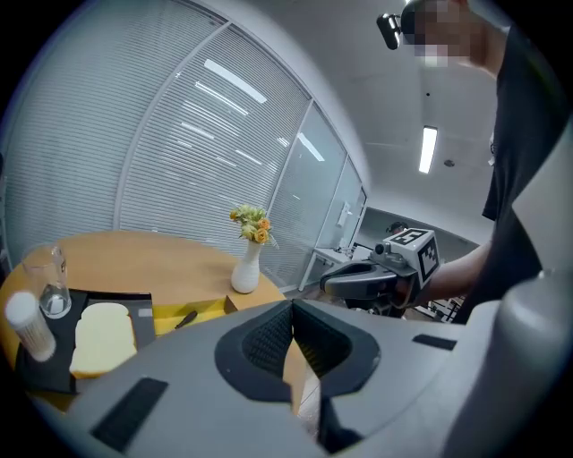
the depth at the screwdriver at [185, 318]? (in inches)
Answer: I'd say 9.6 in.
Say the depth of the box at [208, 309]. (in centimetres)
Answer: 31.1 cm or so.
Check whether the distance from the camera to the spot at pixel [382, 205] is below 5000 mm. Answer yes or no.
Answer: yes
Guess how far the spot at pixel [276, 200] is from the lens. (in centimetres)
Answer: The spot at pixel [276, 200] sits about 125.5 cm away.
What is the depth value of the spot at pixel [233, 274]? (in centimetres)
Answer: Approximately 46.7 cm.
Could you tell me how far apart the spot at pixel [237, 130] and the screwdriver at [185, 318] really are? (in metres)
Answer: About 1.094 m.
